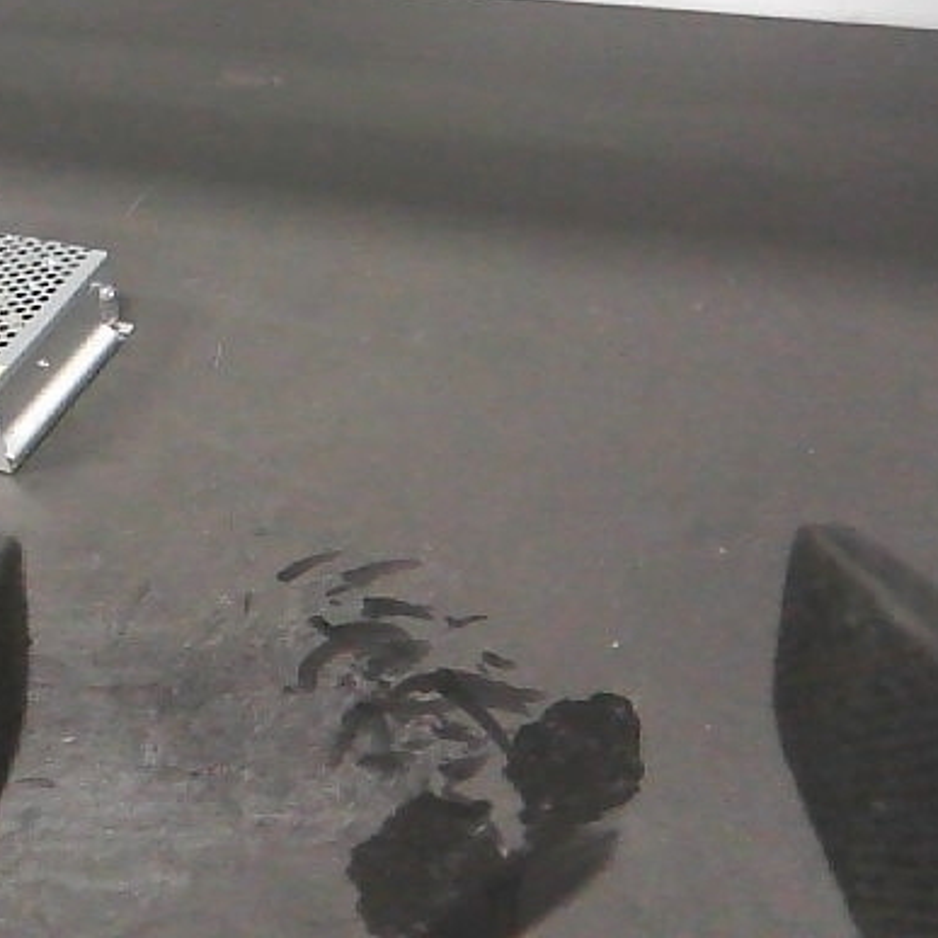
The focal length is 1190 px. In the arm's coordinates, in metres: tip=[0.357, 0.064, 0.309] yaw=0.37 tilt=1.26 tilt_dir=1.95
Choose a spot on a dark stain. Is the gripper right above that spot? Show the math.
Dark stain: pixel (299, 568)
Going straight down, the gripper lands: below the image
Gap right in the image ≈ -0.035 m
Gap up in the image ≈ 0.200 m
Image right, in the arm's axes = (cos(yaw), sin(yaw)) = (cos(0.37), sin(0.37)) = (0.932, 0.362)
Image up, in the arm's axes = (-sin(yaw), cos(yaw)) = (-0.362, 0.932)
Move = gap right × image right + gap up × image up = -0.035 × (0.932, 0.362) + 0.200 × (-0.362, 0.932) = (-0.105, 0.174) m
New position = tip + move = (0.357, 0.064) + (-0.105, 0.174) = (0.252, 0.238) m
Distance to move = √((-0.105)² + 0.174²) = 0.203 m
Lined up (within 0.02 m)? 0.203 ≥ 0.02, so no
